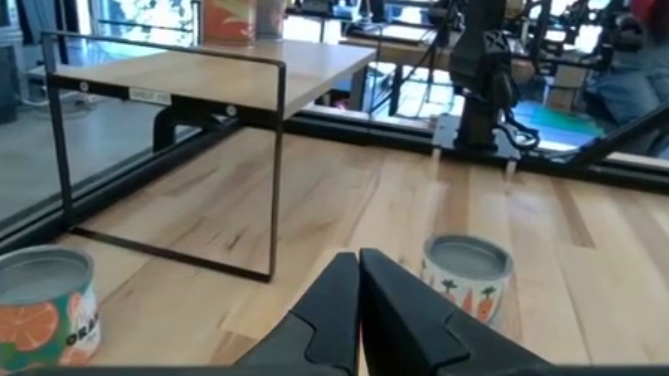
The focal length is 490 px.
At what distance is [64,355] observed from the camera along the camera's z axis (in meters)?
0.292

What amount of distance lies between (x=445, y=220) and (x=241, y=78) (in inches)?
10.98

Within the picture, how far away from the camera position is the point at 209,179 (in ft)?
1.944

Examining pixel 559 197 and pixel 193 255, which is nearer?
pixel 193 255

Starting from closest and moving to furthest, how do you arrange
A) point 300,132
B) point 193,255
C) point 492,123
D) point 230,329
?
1. point 230,329
2. point 193,255
3. point 492,123
4. point 300,132

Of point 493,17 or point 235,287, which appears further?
point 493,17

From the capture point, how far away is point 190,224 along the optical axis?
0.483m

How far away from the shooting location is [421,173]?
0.679m

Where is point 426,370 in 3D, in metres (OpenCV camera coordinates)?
(0.012, 0.024, 0.063)

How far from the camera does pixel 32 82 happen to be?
3.425m

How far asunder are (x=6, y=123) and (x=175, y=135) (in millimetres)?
3156

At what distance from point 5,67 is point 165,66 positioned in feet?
11.046

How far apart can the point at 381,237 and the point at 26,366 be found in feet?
1.068

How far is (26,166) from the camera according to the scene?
8.364 ft

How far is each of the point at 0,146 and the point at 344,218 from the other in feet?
9.811

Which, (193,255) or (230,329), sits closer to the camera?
(230,329)

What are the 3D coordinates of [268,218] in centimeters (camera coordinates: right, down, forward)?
(-7.2, 3.3, 51.6)

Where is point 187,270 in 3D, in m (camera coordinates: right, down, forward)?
(-0.126, 0.071, 0.409)

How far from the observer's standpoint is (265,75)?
45.5 centimetres

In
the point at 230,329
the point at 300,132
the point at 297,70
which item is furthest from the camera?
the point at 300,132

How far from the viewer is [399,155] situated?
74.3cm

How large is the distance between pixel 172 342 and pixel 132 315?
4.3 centimetres

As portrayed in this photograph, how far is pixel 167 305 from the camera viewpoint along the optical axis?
0.366m
